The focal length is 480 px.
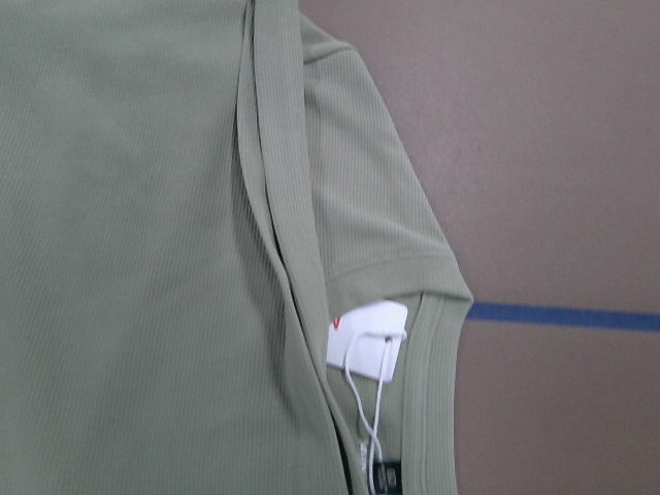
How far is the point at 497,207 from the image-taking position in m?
0.28

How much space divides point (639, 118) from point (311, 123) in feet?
0.70

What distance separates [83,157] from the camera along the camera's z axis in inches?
10.42

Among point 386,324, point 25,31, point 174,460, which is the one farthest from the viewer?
point 25,31

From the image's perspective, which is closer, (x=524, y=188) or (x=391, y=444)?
(x=391, y=444)

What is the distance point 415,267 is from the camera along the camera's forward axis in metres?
0.25

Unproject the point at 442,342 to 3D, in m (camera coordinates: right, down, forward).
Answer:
(0.057, 0.049, 0.242)

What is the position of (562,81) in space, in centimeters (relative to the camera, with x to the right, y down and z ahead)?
(15.1, -10.7, 31.2)

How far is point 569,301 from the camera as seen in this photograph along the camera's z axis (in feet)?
0.85

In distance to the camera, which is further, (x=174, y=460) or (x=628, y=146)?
(x=628, y=146)

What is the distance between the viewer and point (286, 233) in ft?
0.83

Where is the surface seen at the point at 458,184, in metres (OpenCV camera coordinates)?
(0.074, -0.036, 0.278)

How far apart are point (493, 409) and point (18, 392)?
0.23m

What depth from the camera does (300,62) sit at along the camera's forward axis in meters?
0.30

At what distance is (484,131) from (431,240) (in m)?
0.08

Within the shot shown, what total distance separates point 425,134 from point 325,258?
0.330 ft

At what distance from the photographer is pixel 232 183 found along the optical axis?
0.27 metres

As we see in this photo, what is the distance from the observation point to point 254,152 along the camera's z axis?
0.27 m

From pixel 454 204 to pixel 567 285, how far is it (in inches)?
2.97

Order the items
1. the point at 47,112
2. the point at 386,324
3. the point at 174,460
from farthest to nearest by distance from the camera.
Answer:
the point at 47,112, the point at 386,324, the point at 174,460

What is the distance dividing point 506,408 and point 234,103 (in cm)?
22.5

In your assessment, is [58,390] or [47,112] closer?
[58,390]

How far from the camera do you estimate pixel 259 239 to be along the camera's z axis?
25.5cm
